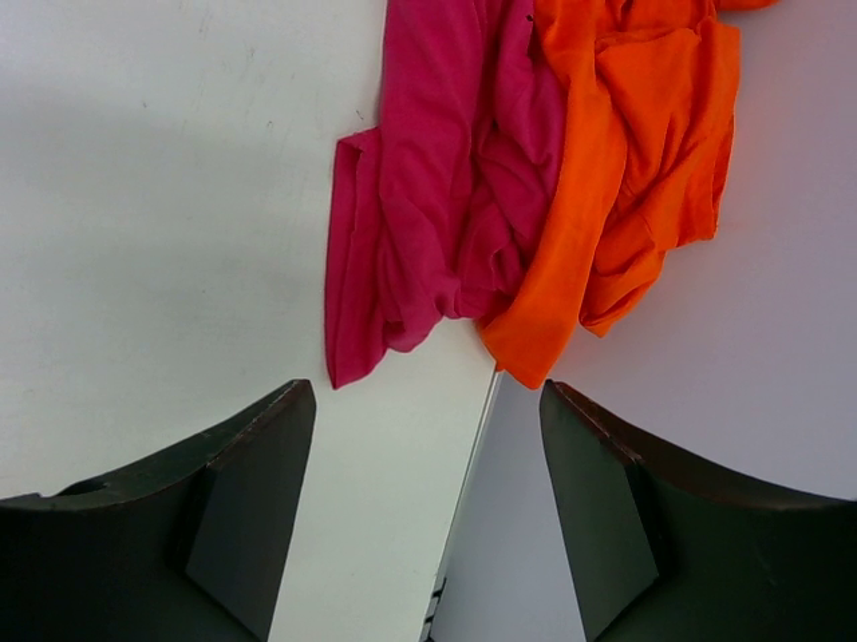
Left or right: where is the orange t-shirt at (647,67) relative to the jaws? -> right
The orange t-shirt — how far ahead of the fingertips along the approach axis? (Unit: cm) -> 24.7
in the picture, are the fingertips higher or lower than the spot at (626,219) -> lower
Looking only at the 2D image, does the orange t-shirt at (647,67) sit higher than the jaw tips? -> yes
